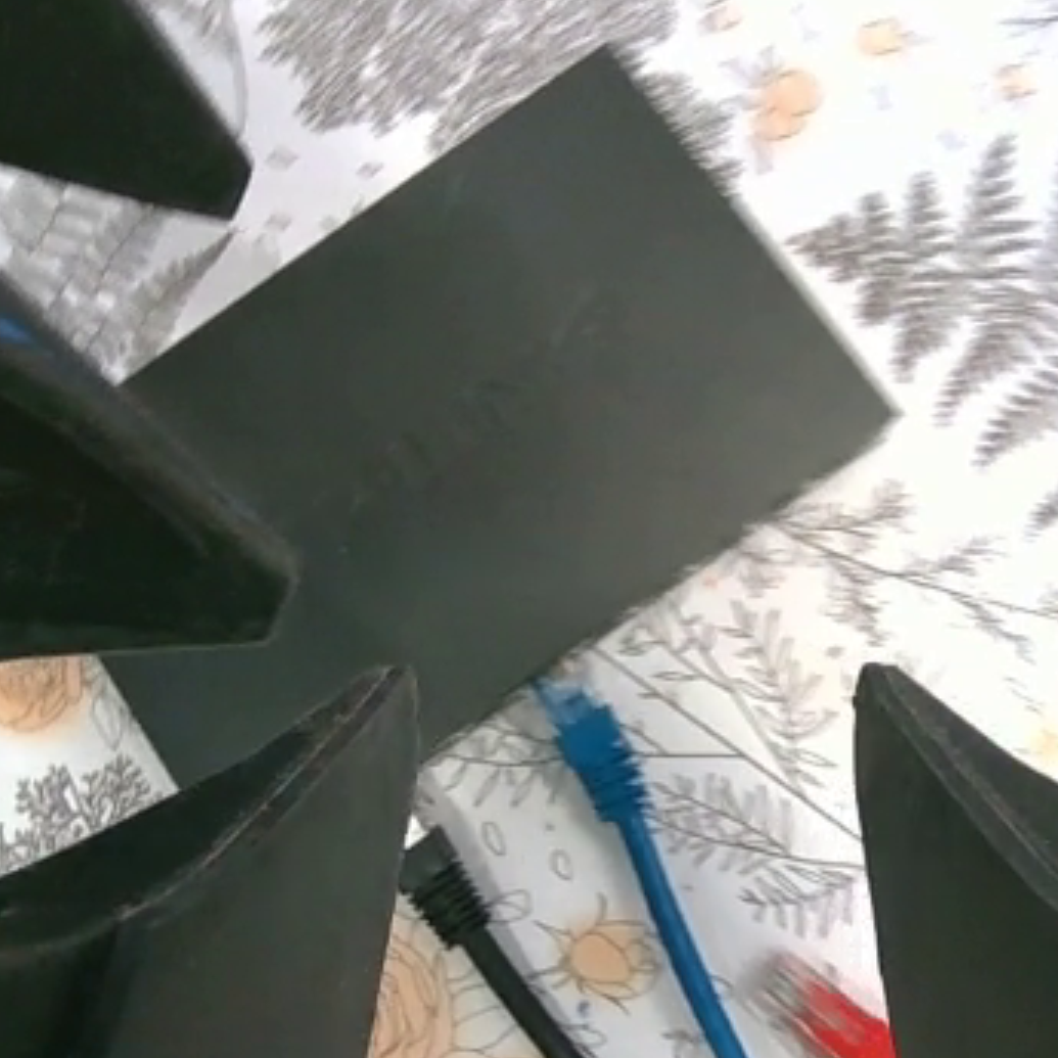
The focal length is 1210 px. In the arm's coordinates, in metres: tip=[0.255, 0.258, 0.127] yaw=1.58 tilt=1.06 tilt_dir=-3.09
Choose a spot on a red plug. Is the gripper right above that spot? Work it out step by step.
Red plug: at (832, 1025)
Where the gripper would land: (676, 724)
Gap right in the image ≈ 0.031 m
Gap up in the image ≈ -0.059 m
Image right, in the arm's axes = (cos(yaw), sin(yaw)) = (cos(1.58), sin(1.58)) = (-0.009, 1.000)
Image up, in the arm's axes = (-sin(yaw), cos(yaw)) = (-1.000, -0.009)
Move = gap right * image right + gap up * image up = 0.031 * (-0.009, 1.000) + (-0.059) * (-1.000, -0.009) = (0.059, 0.032) m
Target = tip + move = (0.255, 0.258) + (0.059, 0.032) = (0.314, 0.290) m
Distance to move = sqrt(0.059^2 + 0.032^2) = 0.067 m
Lined up (within 0.02 m)? 0.067 >= 0.02, so no
